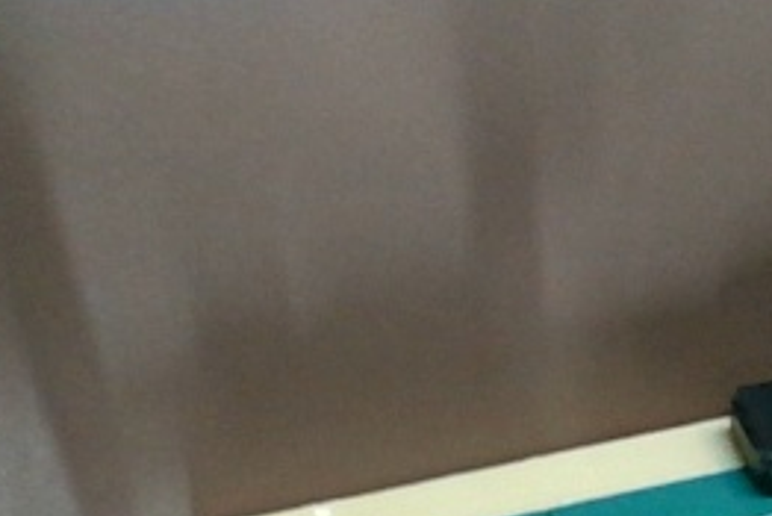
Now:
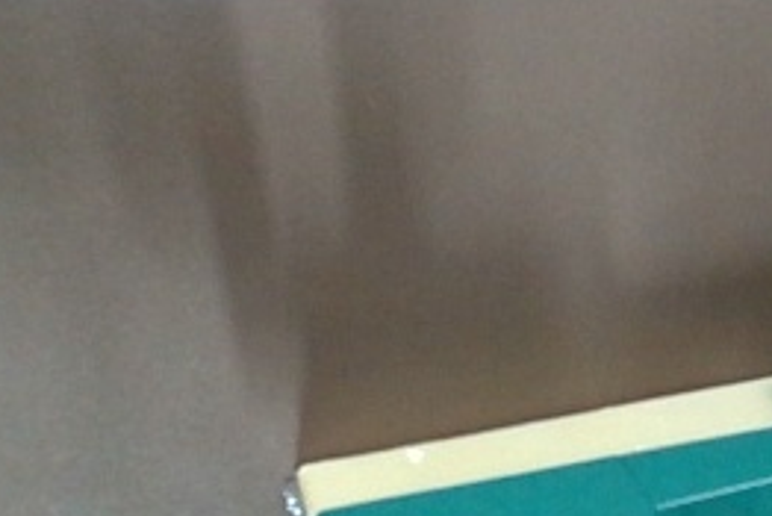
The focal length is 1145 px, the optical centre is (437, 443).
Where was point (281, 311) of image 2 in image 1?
[167, 363]
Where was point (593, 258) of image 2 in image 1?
[510, 296]
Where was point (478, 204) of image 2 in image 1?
[381, 242]
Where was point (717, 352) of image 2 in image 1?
[650, 393]
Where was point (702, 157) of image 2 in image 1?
[624, 185]
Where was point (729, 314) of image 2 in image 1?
[661, 351]
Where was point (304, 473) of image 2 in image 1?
out of view
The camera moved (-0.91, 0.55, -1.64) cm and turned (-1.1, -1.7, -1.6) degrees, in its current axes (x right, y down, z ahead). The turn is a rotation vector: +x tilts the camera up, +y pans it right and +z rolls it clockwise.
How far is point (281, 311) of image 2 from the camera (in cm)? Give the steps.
Same point in image 1: (167, 363)
Lens distortion: small
With the camera's turn undone = (167, 363) rotated by (1.1, 1.7, 1.6) degrees = (205, 334)
Disparity in x = 205 − 281 = -76 px
Pixels from centre = 205 − 437 = -232 px
Depth = (focal length × move right − pixels from centre × move ahead) ÷ disparity = (1145 × (-0.91) − (-232) × (-1.64)) ÷ (-76) = (-1041.95 − 380.48) ÷ (-76) = -1422.43 ÷ (-76) = 18.7 cm
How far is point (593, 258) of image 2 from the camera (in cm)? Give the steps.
Same point in image 1: (510, 296)
Lens distortion: small
With the camera's turn undone = (510, 296) rotated by (1.1, 1.7, 1.6) degrees = (549, 276)
Disparity in x = 549 − 593 = -44 px
Pixels from centre = 549 − 437 = 112 px
Depth = (focal length × move right − pixels from centre × move ahead) ÷ disparity = (1145 × (-0.91) − 112 × (-1.64)) ÷ (-44) = (-1041.95 − (-183.68)) ÷ (-44) = -858.27 ÷ (-44) = 19.5 cm
